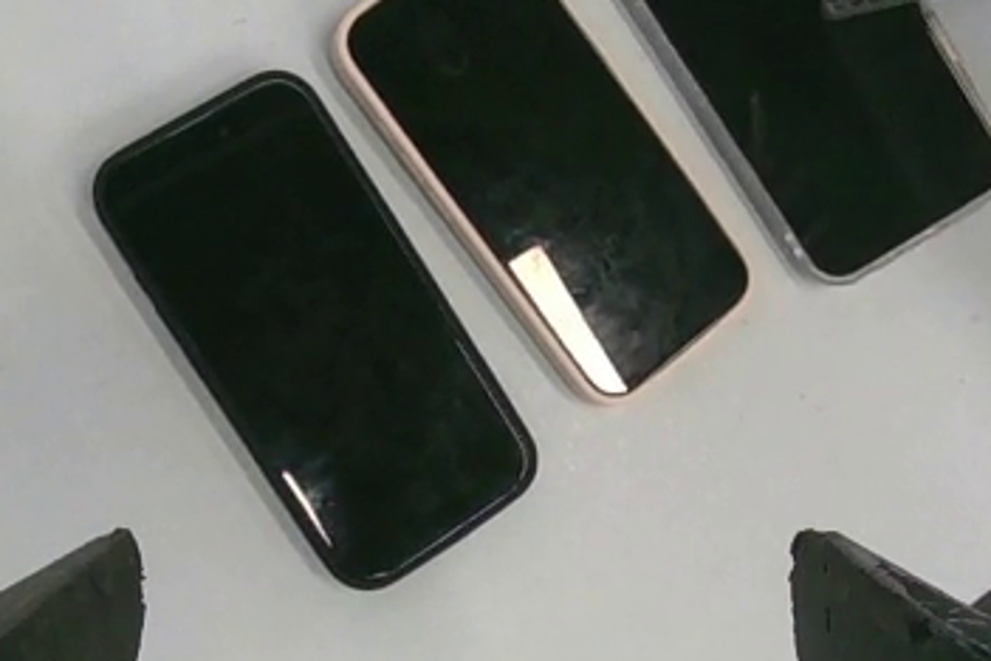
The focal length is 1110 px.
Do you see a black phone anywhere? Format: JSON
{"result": true}

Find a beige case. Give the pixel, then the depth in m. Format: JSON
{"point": [540, 162], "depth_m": 0.35}

